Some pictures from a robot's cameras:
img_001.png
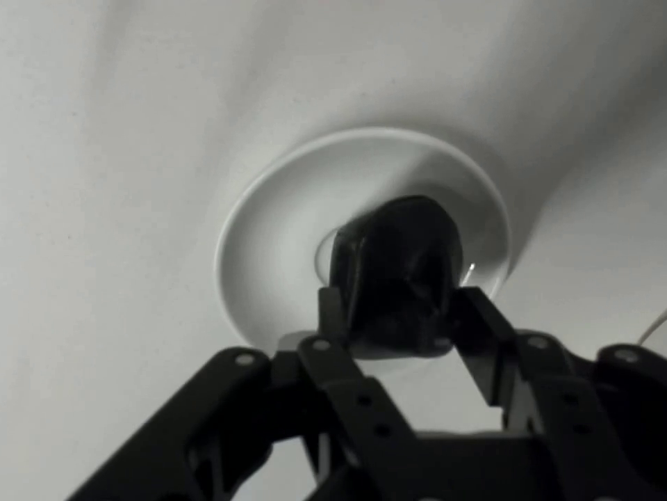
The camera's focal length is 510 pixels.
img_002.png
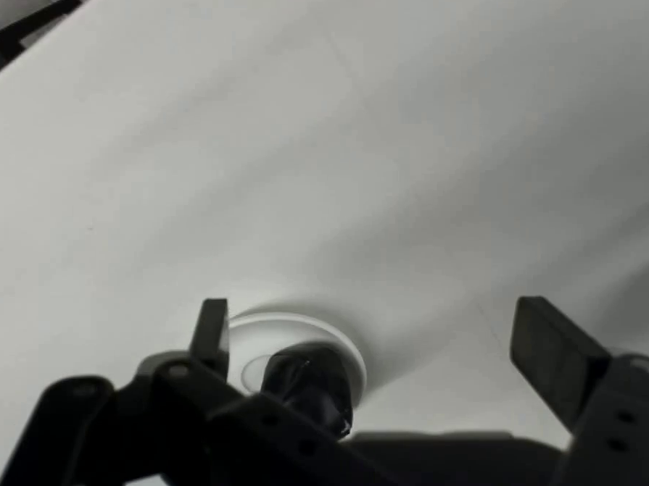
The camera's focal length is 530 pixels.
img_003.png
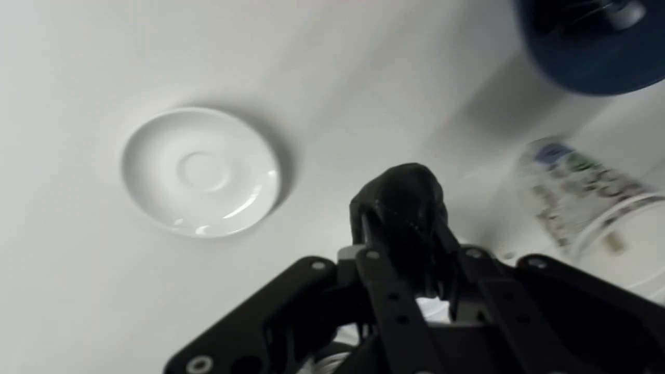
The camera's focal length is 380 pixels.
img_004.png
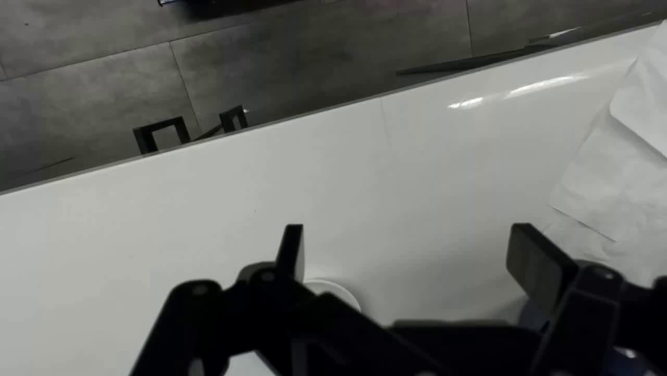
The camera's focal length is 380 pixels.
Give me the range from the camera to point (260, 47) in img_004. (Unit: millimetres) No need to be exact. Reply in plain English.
1306 millimeters.
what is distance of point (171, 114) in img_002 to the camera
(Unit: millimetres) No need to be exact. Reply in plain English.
I'd say 252 millimeters.
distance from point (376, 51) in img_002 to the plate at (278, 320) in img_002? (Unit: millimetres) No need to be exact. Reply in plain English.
roughly 160 millimeters
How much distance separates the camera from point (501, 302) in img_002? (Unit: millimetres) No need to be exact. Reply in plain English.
Looks like 352 millimeters.
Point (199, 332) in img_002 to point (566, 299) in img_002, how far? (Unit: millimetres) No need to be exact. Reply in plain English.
I get 295 millimeters.
